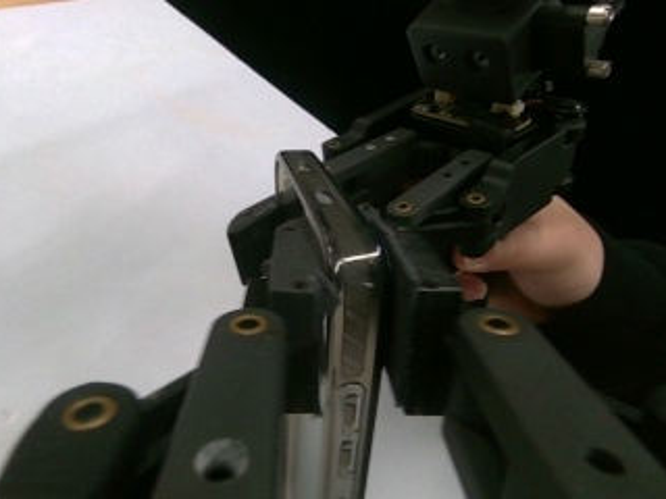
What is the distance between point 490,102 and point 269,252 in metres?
0.103

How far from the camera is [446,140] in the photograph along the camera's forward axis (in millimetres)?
184

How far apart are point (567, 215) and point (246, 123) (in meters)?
0.300

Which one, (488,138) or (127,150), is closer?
(488,138)

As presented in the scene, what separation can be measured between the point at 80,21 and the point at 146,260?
0.261m

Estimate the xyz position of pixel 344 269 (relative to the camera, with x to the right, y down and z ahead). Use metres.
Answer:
(0.002, 0.004, 0.081)

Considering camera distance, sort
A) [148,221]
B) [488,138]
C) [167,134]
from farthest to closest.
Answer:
1. [167,134]
2. [148,221]
3. [488,138]

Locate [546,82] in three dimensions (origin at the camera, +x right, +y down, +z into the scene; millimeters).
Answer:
(80, -63, 177)

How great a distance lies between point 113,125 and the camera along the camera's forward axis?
0.326 metres

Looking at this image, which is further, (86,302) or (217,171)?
(217,171)

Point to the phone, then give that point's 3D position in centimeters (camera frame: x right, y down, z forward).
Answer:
(346, 396), at (0.2, 2.8, 8.7)

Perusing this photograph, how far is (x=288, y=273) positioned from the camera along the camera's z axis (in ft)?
0.279

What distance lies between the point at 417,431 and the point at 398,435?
0.017 metres

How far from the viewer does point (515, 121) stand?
169 mm

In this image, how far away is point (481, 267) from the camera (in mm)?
183

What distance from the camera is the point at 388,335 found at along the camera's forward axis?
87mm

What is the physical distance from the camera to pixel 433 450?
11.87 inches

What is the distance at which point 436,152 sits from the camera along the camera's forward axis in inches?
7.29
